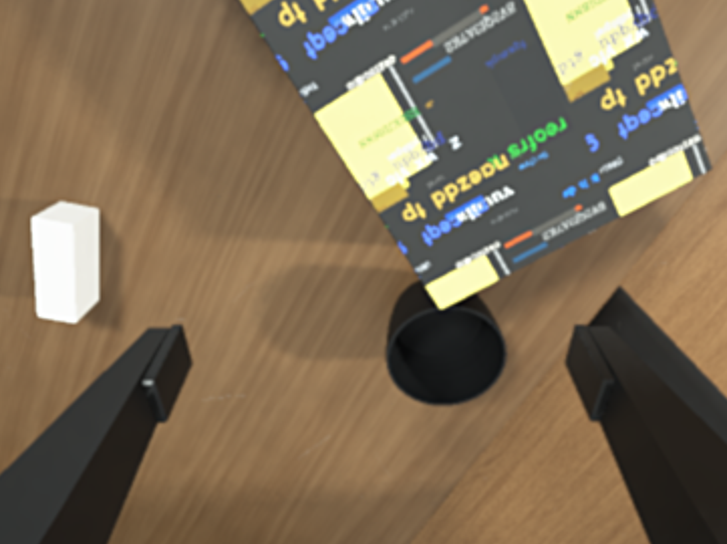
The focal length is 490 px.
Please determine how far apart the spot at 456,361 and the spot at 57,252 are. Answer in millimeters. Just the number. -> 246
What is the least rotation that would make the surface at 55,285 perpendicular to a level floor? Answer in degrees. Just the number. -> 90
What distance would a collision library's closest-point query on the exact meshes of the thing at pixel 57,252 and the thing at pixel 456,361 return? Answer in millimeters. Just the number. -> 182
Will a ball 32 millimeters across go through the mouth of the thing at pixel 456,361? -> yes
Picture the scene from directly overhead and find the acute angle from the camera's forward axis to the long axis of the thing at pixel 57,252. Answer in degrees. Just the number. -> 9
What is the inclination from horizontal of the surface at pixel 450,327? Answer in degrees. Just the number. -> 0
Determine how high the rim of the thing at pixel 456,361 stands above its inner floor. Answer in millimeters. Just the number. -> 42
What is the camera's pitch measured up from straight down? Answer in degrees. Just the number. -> 27
